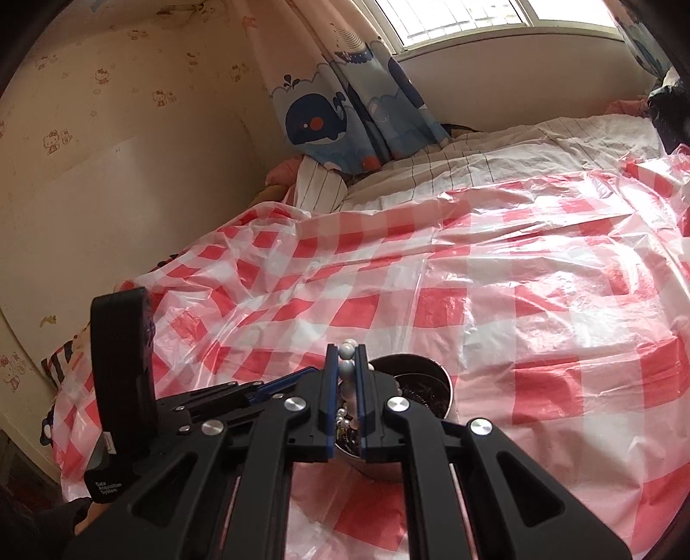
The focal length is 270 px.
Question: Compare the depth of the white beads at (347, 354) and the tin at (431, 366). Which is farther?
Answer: The tin is the farther one.

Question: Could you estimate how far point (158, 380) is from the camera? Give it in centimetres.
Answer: 31.1 cm.

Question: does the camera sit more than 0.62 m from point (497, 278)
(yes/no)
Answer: no

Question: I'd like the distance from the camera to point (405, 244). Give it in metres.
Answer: Roughly 0.439 m from the viewpoint.

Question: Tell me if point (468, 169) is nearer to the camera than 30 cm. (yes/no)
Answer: no

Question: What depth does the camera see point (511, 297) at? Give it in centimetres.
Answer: Roughly 23.6 cm from the viewpoint.

